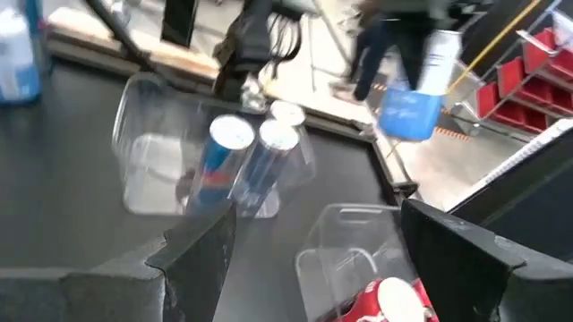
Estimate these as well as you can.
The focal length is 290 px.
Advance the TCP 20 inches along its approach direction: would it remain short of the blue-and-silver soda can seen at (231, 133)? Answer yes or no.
No.
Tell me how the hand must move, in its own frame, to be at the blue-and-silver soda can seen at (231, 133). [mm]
left 81; down 34; forward 240
